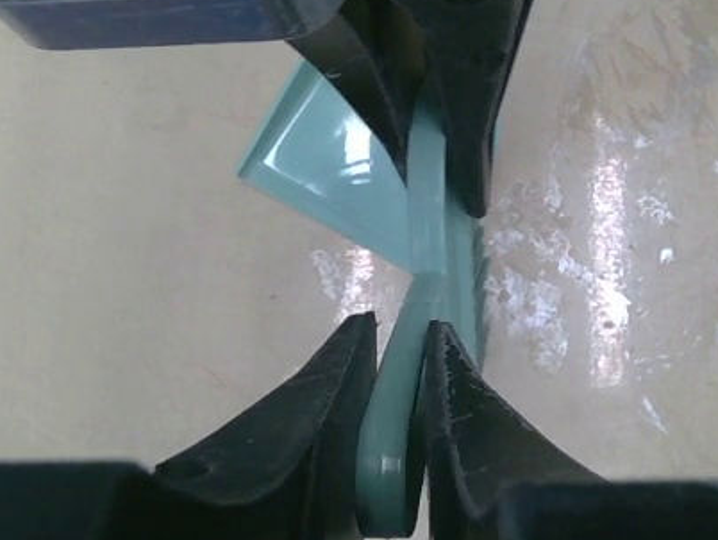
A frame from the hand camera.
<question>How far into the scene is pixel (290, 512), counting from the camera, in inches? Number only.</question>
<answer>2.6</answer>
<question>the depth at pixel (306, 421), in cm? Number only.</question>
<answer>9.3</answer>
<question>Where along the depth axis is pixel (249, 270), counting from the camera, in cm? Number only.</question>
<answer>45.7</answer>
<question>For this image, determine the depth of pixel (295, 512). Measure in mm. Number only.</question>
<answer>67</answer>
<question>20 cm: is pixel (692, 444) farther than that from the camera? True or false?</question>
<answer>true</answer>
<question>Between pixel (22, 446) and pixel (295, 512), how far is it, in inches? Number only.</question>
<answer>17.5</answer>
